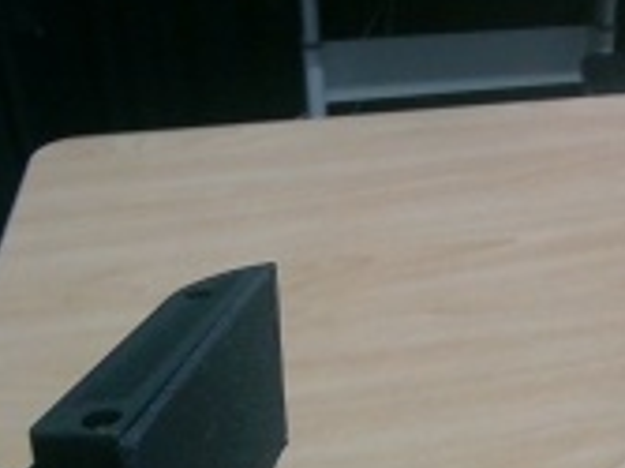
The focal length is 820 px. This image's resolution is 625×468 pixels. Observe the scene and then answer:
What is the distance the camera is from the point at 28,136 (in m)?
1.50

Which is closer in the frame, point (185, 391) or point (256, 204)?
point (185, 391)

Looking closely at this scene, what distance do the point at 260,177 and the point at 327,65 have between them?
1563mm

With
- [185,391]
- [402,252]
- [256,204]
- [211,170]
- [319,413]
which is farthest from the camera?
[211,170]

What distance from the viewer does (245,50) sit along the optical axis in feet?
6.52

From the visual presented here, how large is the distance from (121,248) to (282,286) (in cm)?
8.7

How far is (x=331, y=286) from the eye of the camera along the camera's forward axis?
1.201 feet

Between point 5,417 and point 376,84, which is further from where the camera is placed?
point 376,84

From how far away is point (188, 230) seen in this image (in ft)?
1.39

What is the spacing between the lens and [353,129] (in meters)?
0.54

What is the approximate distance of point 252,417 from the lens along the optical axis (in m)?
0.09

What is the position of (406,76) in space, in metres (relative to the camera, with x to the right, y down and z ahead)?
(0.237, -0.395, 2.051)

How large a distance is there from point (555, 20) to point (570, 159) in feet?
5.67

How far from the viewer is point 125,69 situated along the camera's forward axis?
6.498ft

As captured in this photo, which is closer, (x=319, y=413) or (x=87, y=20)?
(x=319, y=413)

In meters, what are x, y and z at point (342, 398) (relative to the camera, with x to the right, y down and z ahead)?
(0.011, 0.059, 0.295)

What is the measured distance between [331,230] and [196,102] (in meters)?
1.68

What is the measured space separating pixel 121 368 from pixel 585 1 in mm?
2178

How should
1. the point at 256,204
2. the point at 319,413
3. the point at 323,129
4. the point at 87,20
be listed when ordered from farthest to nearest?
the point at 87,20
the point at 323,129
the point at 256,204
the point at 319,413

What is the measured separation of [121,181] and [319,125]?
0.441 ft

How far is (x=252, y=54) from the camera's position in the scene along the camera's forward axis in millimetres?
1991

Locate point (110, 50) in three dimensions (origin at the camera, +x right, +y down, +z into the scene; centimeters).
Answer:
(-43.5, -40.7, 195.4)

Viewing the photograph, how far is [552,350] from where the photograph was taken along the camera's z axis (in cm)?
30.8
